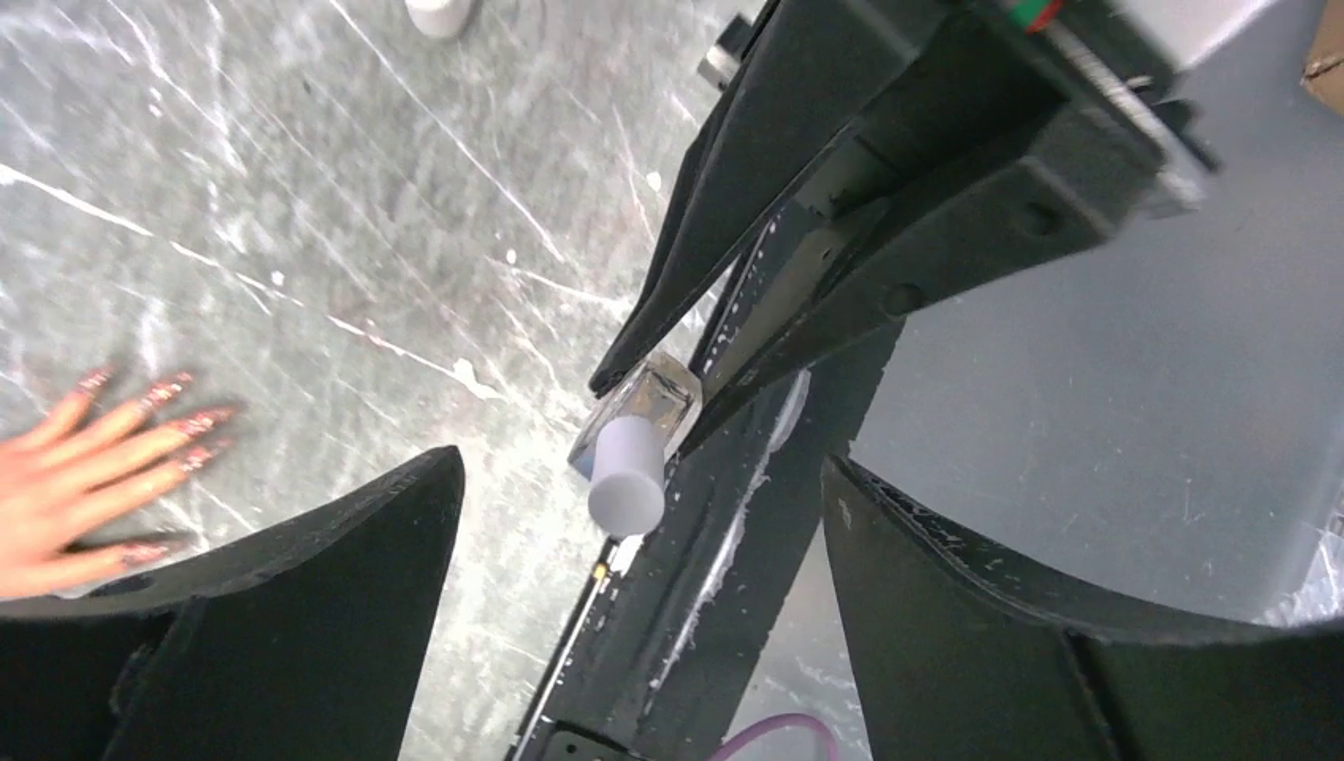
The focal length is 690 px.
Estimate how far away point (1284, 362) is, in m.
0.525
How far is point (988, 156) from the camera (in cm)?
11.6
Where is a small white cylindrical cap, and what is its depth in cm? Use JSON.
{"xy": [623, 495], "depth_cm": 13.5}
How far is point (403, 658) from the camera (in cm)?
11.7
